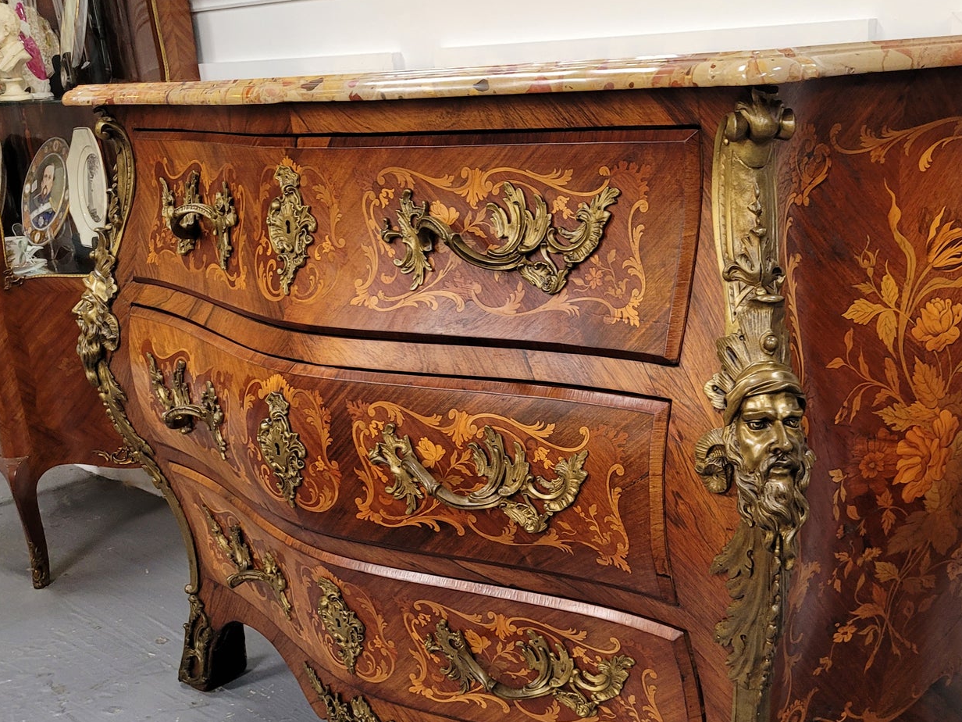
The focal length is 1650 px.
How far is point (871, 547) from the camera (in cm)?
186.3
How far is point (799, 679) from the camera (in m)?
1.866
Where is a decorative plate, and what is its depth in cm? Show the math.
Pixel: (87, 184)
Opposite edges: (82, 126), (90, 247)
Span in pixels = √((90 − 82)² + (247 − 126)²) = 121 px
Physical span ≈ 22.7 cm
Distance from the camera = focal length × physical span / span in pixels = 1650 × 22.7 / 121 = 309.5 cm
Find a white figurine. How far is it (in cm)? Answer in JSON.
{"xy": [7, 50], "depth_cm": 300.7}
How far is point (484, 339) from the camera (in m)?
1.849
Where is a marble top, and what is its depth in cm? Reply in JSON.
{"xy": [600, 68], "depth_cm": 164.9}
